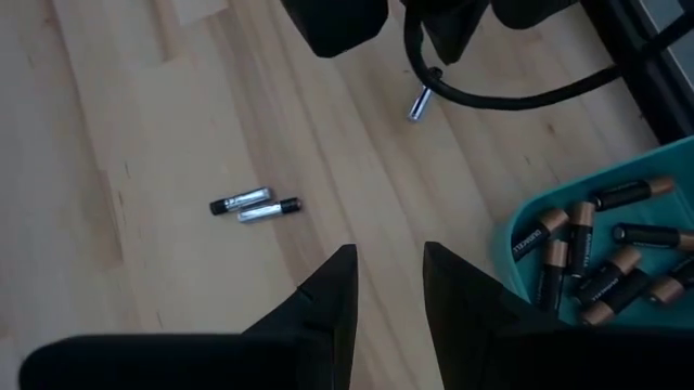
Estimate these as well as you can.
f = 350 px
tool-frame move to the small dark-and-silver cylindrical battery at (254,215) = 7.7 cm left, 4.2 cm down, 12.9 cm forward
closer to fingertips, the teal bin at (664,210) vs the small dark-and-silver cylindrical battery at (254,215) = small dark-and-silver cylindrical battery
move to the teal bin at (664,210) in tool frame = 19.8 cm right, 3.5 cm down, 11.9 cm forward
